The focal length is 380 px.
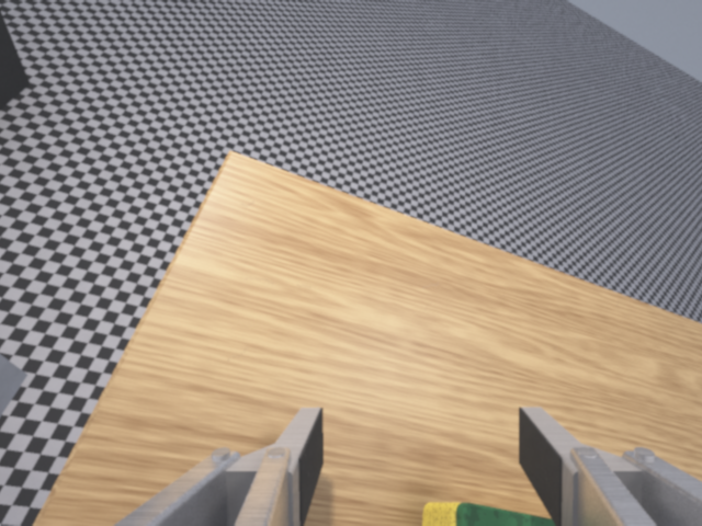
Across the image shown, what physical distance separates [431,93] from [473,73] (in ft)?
1.513

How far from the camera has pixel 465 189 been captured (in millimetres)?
1529

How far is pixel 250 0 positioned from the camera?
5.574ft

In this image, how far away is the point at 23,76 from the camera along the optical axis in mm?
1094

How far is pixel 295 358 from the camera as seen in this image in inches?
6.44

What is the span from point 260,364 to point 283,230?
68 mm

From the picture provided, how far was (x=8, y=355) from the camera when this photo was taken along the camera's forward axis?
2.628 ft

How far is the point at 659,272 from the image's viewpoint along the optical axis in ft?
5.578

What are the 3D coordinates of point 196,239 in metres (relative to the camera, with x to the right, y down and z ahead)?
(-0.068, -0.011, 0.178)

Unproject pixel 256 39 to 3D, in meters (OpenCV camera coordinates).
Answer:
(-0.375, -0.902, 1.569)

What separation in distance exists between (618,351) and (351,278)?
0.181m

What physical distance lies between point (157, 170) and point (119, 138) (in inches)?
5.61

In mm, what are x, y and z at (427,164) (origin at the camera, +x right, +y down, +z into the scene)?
(319, -403, 1526)

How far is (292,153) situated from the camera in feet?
4.313

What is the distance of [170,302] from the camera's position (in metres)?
0.160

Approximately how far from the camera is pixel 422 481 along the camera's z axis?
6.04 inches

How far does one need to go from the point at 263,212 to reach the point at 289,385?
0.087 meters

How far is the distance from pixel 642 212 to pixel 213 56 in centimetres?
222.1
